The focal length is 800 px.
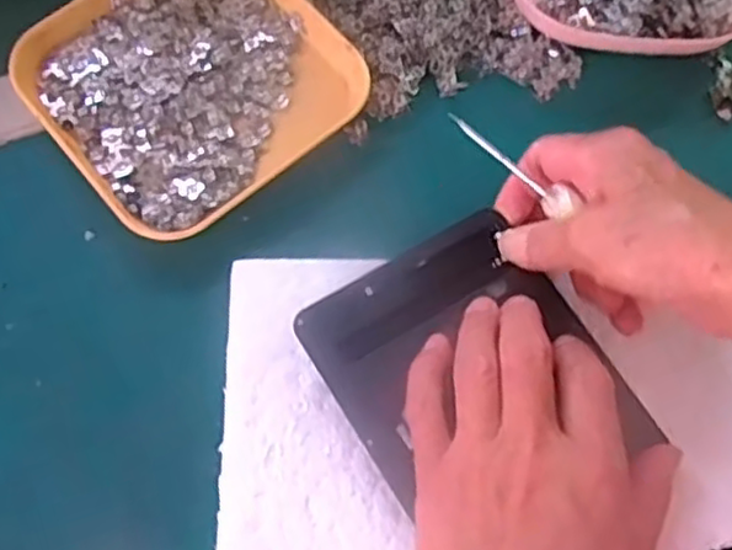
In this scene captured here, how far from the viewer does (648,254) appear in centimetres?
29.7

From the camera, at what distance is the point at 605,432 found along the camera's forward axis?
29.4 cm

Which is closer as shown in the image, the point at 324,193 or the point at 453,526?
the point at 453,526

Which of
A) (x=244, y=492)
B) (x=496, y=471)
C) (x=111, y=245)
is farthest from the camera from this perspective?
(x=111, y=245)

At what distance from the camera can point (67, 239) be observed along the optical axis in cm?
38.1

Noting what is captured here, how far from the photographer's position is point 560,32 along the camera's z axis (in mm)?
415

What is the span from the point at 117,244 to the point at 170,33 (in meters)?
0.12

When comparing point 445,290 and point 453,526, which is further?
point 445,290

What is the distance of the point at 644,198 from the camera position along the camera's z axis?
0.31 metres

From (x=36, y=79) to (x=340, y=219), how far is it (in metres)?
0.17

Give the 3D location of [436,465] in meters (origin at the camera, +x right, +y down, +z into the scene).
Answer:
(0.026, 0.073, 0.305)

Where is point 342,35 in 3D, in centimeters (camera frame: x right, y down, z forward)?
(-1.3, -12.3, 41.3)

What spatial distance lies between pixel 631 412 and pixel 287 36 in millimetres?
253

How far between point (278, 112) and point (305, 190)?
0.142 ft

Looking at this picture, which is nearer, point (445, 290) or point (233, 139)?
point (445, 290)

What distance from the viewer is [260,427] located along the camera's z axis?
339 millimetres

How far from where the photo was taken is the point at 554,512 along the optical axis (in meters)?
0.28

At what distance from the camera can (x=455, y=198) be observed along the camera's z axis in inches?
16.50

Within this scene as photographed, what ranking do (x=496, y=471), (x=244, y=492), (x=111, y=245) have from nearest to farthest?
1. (x=496, y=471)
2. (x=244, y=492)
3. (x=111, y=245)

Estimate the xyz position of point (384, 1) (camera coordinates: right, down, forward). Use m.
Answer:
(0.009, -0.143, 0.422)

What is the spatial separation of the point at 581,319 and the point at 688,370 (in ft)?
0.16

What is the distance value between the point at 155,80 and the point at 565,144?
8.06 inches

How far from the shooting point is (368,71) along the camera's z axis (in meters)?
0.41
